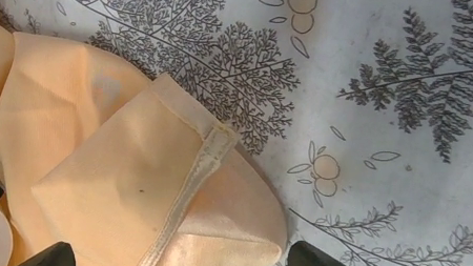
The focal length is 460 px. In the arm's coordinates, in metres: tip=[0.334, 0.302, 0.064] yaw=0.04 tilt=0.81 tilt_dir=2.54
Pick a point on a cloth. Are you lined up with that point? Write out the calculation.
Cloth: pixel (28, 109)
Where the gripper would land if it went straight down: (255, 203)
Gap right in the image ≈ -0.129 m
Gap up in the image ≈ 0.022 m
Image right, in the arm's axes = (cos(yaw), sin(yaw)) = (cos(0.04), sin(0.04)) = (0.999, 0.040)
Image up, in the arm's axes = (-sin(yaw), cos(yaw)) = (-0.040, 0.999)
Move = gap right × image right + gap up × image up = -0.129 × (0.999, 0.040) + 0.022 × (-0.040, 0.999) = (-0.130, 0.017) m
Target = tip + move = (0.334, 0.302) + (-0.130, 0.017) = (0.204, 0.319) m
Distance to move = √((-0.130)² + 0.017²) = 0.131 m
Lined up (within 0.02 m)? 0.131 ≥ 0.02, so no
